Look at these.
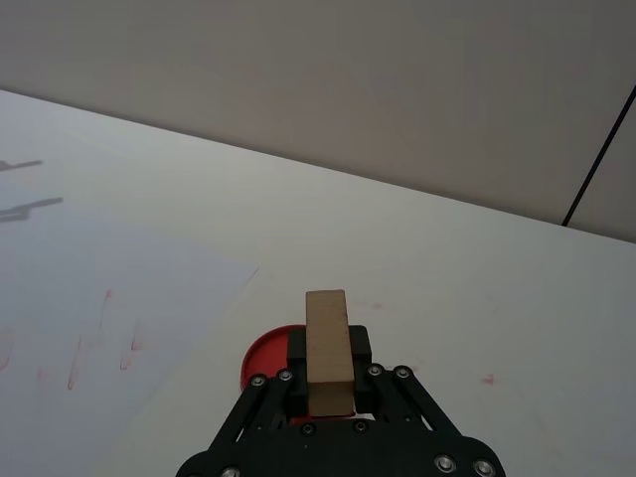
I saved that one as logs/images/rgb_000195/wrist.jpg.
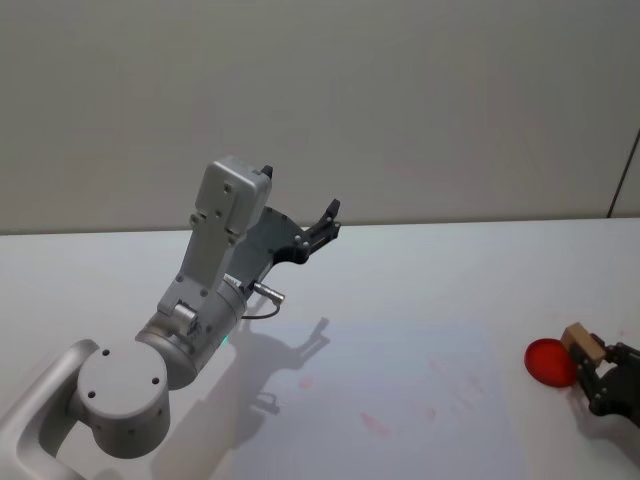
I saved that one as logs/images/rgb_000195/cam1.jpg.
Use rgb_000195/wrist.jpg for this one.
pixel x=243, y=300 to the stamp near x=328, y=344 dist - 135 millimeters
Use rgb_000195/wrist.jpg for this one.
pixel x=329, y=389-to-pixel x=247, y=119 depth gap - 316 millimeters
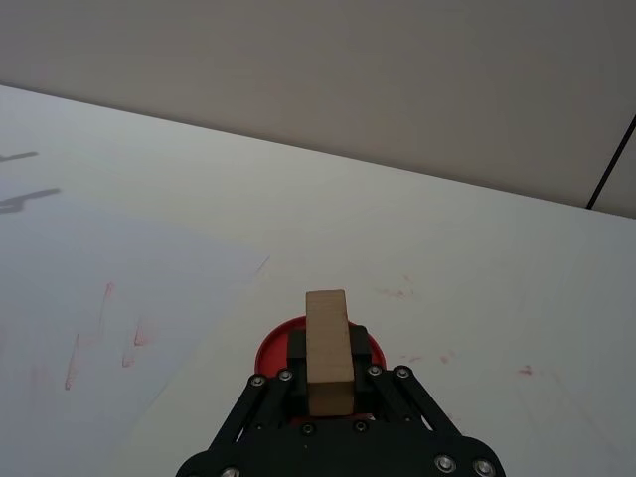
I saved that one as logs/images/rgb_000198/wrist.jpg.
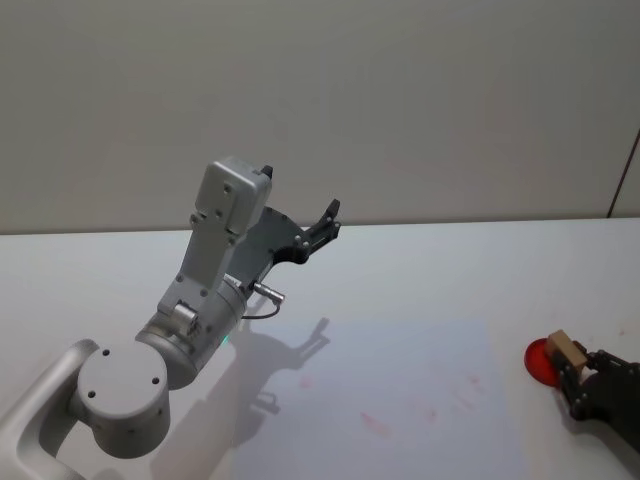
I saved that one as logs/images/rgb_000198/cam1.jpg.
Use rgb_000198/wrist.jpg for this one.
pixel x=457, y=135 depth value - 388 millimeters
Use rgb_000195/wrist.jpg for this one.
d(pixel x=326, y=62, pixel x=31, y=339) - 345 millimeters
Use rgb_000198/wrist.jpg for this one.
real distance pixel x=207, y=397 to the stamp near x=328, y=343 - 90 millimeters
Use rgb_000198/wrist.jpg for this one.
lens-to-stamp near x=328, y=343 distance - 153 millimeters
